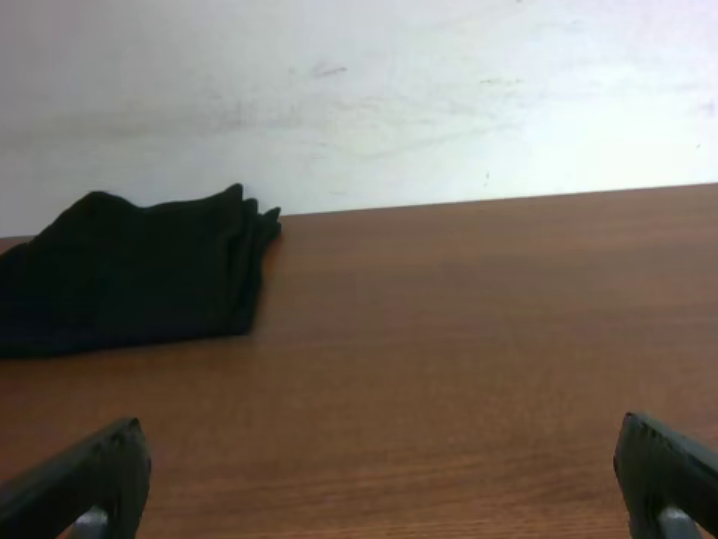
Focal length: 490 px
**Question:** From this vantage point, how far off is the surface at (450, 400)? Give it in m. No need to be exact. Return JSON.
**Answer:** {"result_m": 0.33}

**Question:** The surface at (717, 54) — depth? Give it in m. No need to be exact. Return JSON.
**Answer:** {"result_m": 0.53}

**Question:** Which is the more faraway one, the surface at (439, 134) or the surface at (15, 373)? Return JSON.
**Answer:** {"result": "surface at (439, 134)"}

**Question:** What is the depth value of the surface at (670, 157)? Give it in m. No need to be exact. Return JSON.
**Answer:** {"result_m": 0.59}

